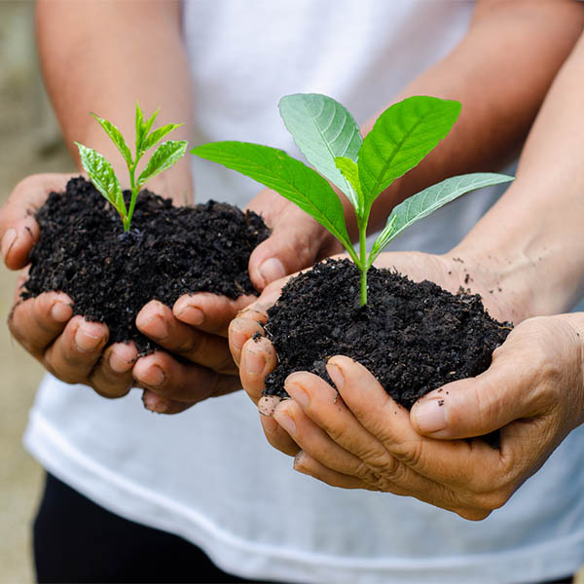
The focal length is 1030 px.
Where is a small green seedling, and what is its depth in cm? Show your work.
Location: (354, 164)
Edge pixels: (194, 152), (512, 178)
Size in pixels = √((512 − 194)² + (178 − 152)²) = 319 px
Physical size ≈ 15.3 cm
Distance = focal length × physical size ÷ size in pixels = 1030 × 15.3 ÷ 319 = 49.4 cm
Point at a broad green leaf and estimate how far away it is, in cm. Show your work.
Location: (282, 179)
Edge pixels: (204, 144), (350, 243)
Size in pixels = √((350 − 204)² + (243 − 144)²) = 176 px
Physical size ≈ 8.4 cm
Distance = focal length × physical size ÷ size in pixels = 1030 × 8.4 ÷ 176 = 49.2 cm
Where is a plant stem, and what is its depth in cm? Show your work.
Location: (363, 261)
Edge pixels: (362, 221), (363, 305)
Size in pixels = √((363 − 362)² + (305 − 221)²) = 84 px
Physical size ≈ 4.1 cm
Distance = focal length × physical size ÷ size in pixels = 1030 × 4.1 ÷ 84 = 50.3 cm
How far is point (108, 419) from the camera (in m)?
0.75
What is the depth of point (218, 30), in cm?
69.6
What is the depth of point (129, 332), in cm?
57.9
